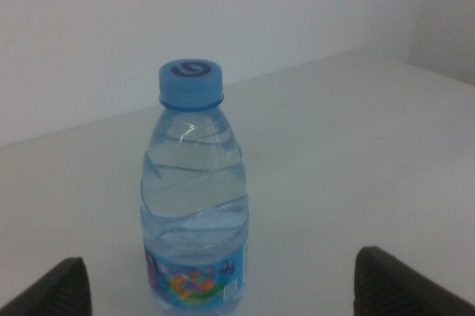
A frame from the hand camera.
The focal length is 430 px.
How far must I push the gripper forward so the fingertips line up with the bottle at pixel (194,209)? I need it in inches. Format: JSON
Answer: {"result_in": 4.2}
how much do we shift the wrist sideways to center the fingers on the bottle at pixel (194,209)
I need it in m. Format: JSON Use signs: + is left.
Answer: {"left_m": 0.012}
